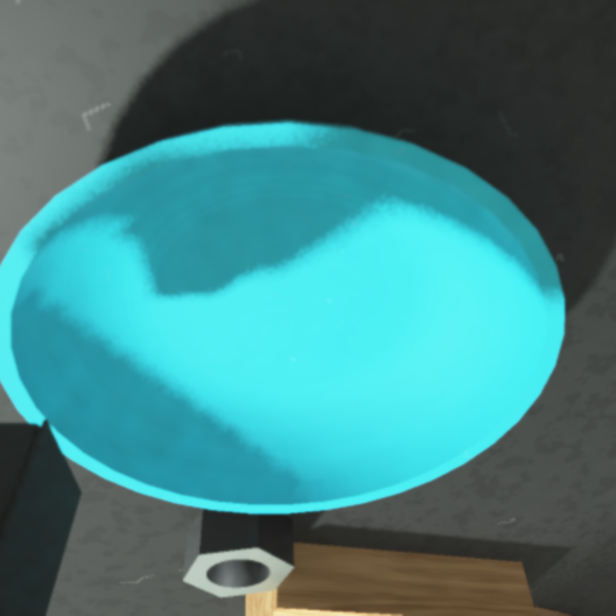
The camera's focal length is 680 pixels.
- L/R of the bowl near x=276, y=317 w.r.t. gripper: Left
- fingers closest to the nut or the block near x=394, y=585: The nut
- measured depth of the spot at x=66, y=49: 95 mm
- the bowl forward offset from the jaw tips along the approach axis: 31 mm
- the spot at x=572, y=391 fingertip range: 71 mm
